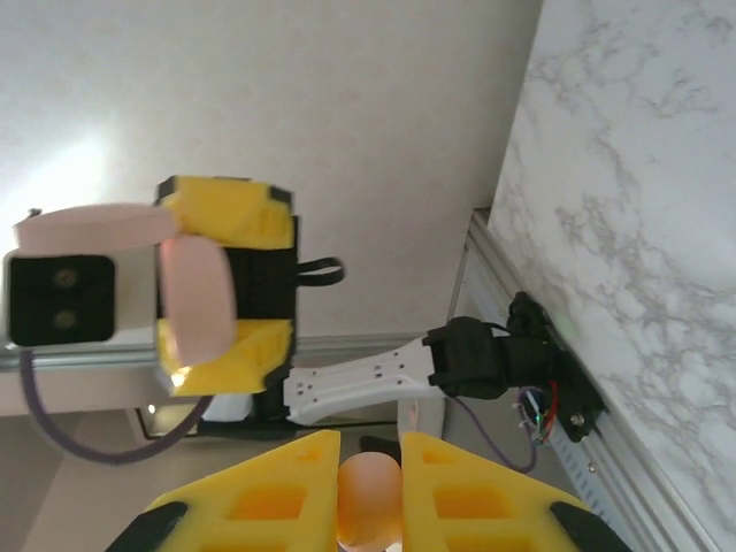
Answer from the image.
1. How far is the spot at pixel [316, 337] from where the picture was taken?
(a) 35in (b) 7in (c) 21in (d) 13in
(a)
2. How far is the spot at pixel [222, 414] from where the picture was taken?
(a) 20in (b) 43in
(a)
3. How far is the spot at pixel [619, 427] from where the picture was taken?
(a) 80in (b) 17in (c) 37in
(b)
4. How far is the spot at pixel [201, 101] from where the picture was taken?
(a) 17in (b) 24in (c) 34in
(b)
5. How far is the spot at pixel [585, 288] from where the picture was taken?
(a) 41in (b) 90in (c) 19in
(c)
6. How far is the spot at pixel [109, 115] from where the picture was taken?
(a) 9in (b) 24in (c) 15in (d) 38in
(b)
